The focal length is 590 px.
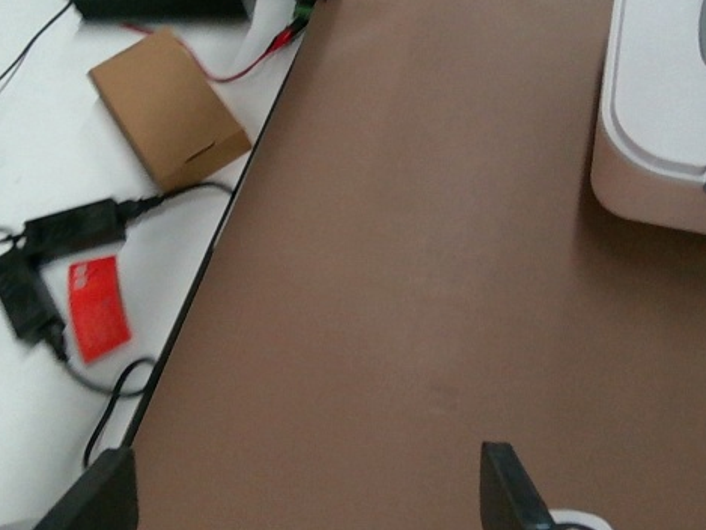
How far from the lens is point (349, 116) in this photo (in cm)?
70.6

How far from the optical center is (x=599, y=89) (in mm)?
680

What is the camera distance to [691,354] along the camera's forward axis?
1.867 ft

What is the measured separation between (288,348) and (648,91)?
1.380ft

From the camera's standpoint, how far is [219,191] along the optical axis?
0.684m

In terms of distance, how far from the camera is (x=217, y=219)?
673mm

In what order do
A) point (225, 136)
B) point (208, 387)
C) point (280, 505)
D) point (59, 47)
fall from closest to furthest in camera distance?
point (280, 505) → point (208, 387) → point (225, 136) → point (59, 47)

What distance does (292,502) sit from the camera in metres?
0.566

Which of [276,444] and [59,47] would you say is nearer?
[276,444]

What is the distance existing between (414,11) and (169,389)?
0.556m

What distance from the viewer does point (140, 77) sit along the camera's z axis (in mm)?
682

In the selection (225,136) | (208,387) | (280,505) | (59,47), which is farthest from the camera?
(59,47)

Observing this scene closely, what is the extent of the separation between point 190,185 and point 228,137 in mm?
76

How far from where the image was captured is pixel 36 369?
2.076ft

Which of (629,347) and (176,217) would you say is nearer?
(629,347)

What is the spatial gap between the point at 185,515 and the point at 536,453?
340mm

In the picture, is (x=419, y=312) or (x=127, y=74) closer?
(x=419, y=312)

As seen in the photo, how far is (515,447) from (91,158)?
1.947 ft

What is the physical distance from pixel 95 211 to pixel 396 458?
0.424 meters

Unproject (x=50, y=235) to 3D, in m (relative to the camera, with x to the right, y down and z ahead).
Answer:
(-0.341, -0.033, 0.651)

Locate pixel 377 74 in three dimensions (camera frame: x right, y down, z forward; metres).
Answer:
(0.030, -0.240, 0.723)

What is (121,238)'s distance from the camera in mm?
665

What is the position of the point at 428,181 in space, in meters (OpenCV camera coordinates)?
(0.086, -0.096, 0.665)
